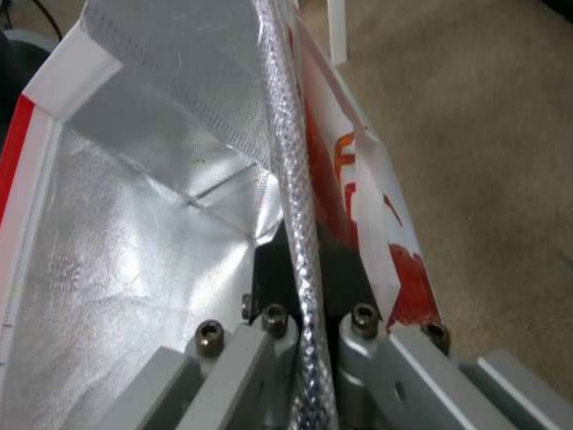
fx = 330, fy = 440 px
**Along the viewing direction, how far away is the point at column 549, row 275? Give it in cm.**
63.5 centimeters.

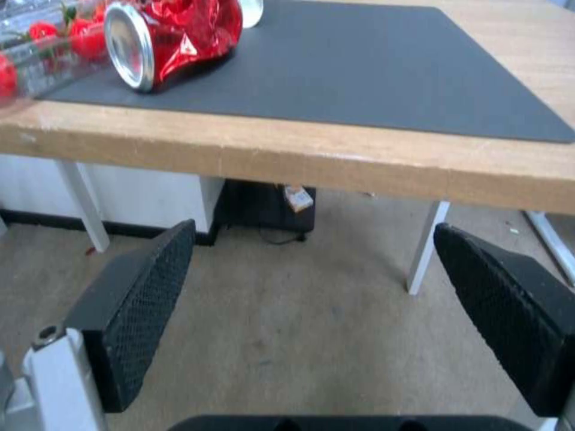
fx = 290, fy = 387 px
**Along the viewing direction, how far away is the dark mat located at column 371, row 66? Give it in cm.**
29.8 centimeters.

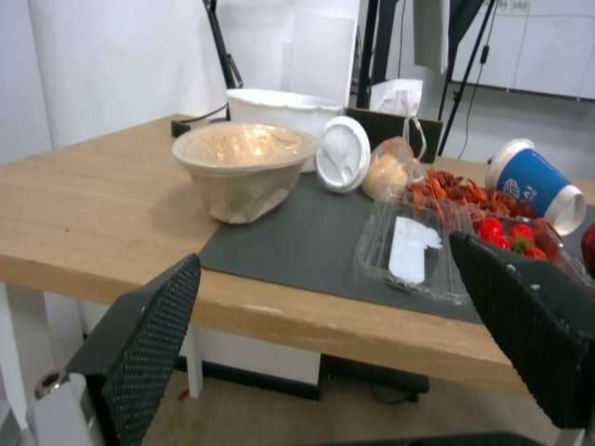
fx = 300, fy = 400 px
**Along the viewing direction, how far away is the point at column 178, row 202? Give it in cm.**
37.4 centimeters.

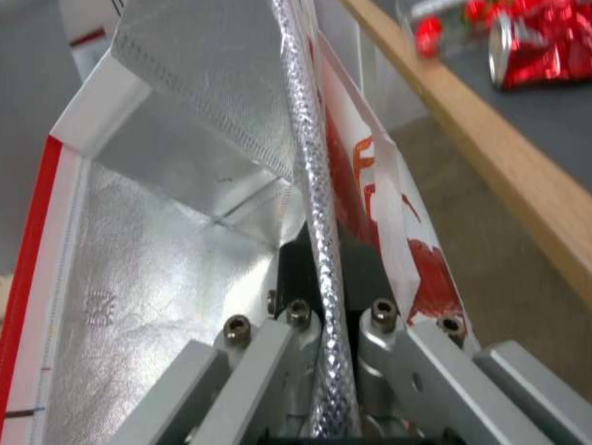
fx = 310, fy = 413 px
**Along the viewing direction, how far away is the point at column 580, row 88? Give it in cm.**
29.6 centimeters.

